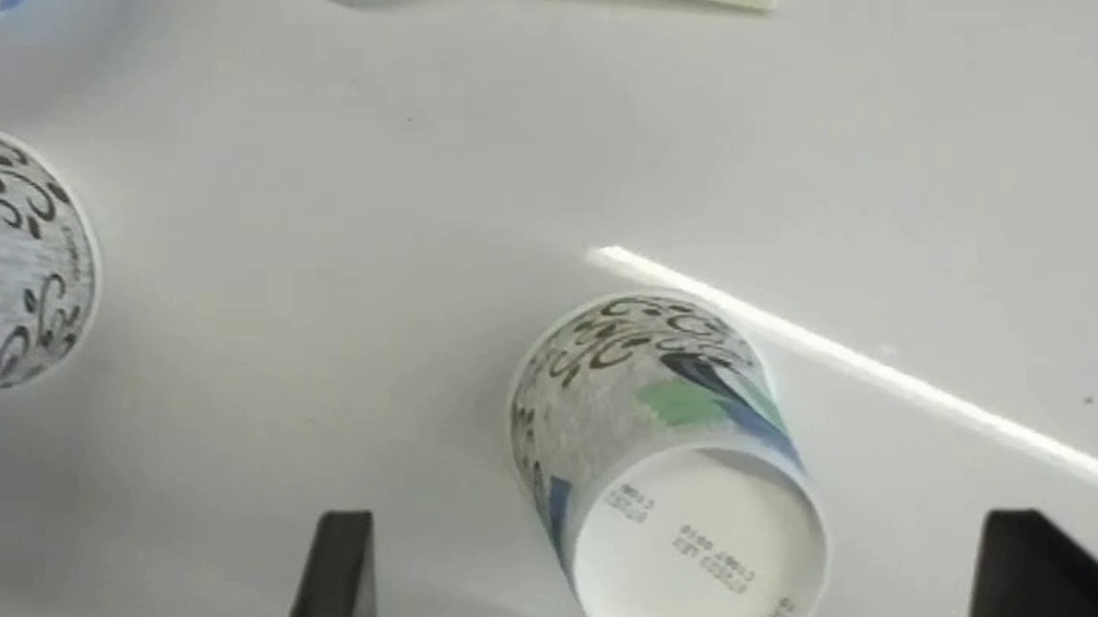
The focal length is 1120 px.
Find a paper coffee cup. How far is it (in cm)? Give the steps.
Pixel: (650, 438)
Opposite edges: (551, 539), (785, 432)
Apparent size = √((785 - 551)² + (539 - 432)²) = 257 px
Actual size ≈ 6.1 cm
Depth = focal length × actual size / apparent size = 1120 × 6.1 / 257 = 26.6 cm
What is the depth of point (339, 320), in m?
0.365
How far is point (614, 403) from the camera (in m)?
0.288
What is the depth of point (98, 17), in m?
0.336
